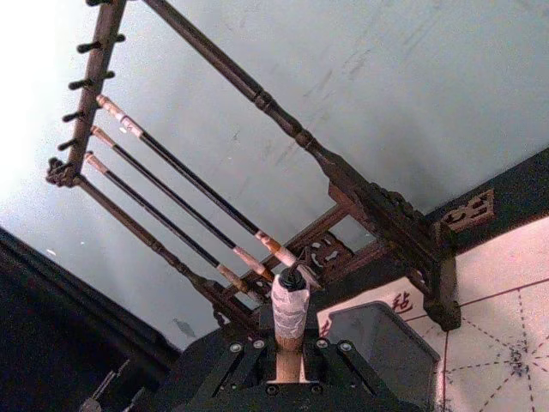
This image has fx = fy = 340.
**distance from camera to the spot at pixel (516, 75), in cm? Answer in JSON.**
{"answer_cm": 26.8}

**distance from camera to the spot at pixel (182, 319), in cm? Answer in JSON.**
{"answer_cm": 85.0}

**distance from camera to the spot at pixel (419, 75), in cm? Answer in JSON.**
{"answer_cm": 29.6}

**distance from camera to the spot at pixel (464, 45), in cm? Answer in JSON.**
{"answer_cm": 27.0}

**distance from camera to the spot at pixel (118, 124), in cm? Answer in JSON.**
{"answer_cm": 48.5}

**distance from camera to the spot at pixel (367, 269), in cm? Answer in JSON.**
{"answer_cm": 38.7}

